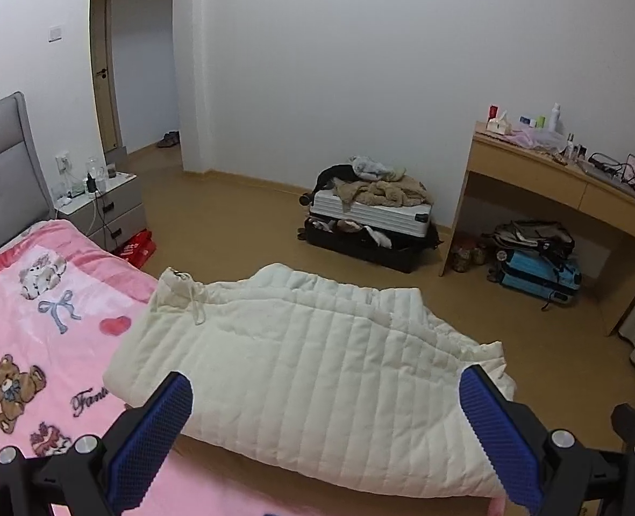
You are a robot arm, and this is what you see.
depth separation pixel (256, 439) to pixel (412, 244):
128.9 centimetres
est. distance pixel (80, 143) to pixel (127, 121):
206.2 centimetres
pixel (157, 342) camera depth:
41.3 centimetres
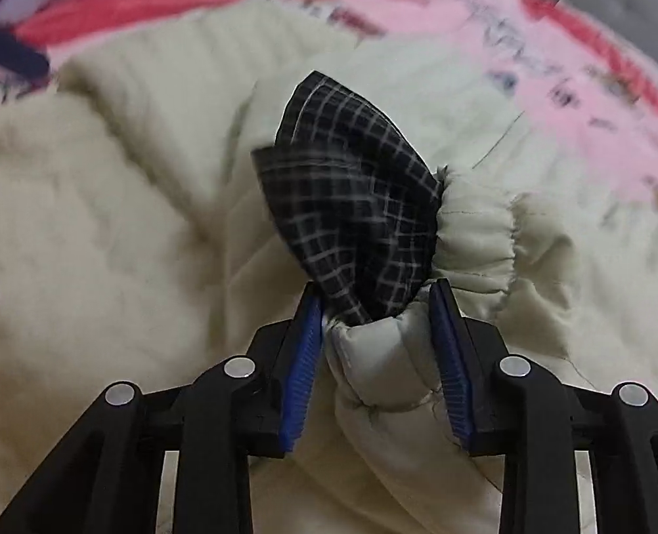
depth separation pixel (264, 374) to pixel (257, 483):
5.9 centimetres
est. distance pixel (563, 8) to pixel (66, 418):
133.3 centimetres
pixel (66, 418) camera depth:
12.0 centimetres
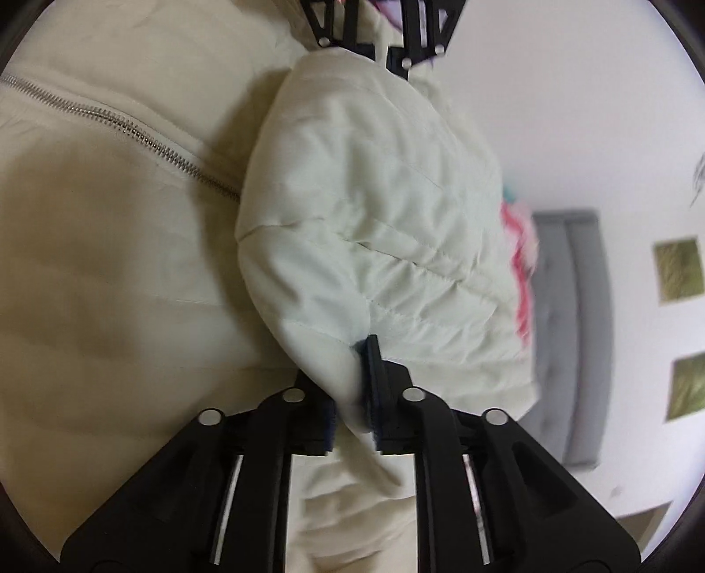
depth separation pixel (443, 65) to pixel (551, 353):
50.8 centimetres
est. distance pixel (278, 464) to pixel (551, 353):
158.6 centimetres
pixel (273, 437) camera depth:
5.9 centimetres
